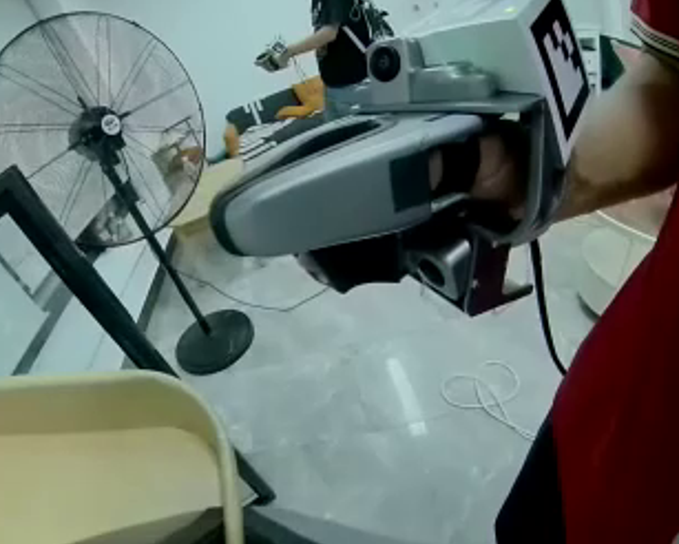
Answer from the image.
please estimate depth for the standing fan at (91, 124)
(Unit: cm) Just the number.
86.5
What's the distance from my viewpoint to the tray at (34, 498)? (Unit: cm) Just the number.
8.0
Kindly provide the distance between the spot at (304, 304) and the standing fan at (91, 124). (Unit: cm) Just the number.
119.2
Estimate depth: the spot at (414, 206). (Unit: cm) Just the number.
13.2
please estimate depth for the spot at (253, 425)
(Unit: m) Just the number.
1.146
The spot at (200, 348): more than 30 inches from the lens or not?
Yes
